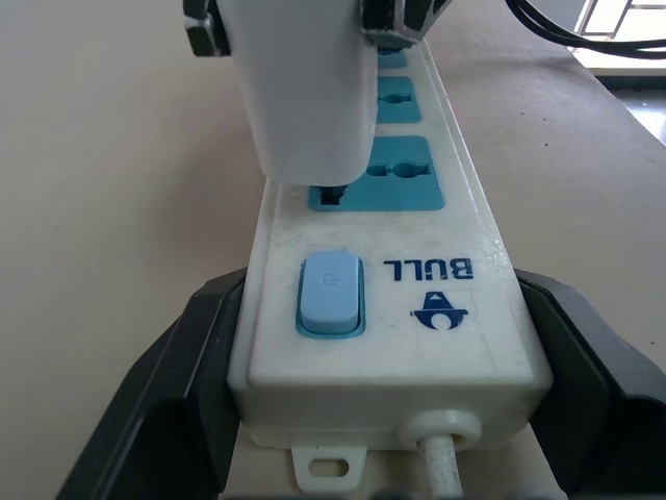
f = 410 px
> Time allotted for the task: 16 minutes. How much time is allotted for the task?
16 minutes
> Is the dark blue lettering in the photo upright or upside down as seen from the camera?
The lettering appears upside down.
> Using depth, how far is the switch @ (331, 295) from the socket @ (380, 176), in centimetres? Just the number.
4.3
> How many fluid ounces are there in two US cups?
16 US fluid ounces
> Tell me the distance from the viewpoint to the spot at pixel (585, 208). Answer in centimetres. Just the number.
15.0
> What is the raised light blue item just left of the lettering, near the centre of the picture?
A power switch
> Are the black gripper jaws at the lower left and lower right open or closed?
The jaws are open, with one on either side of the white object.
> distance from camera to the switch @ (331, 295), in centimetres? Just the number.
8.1
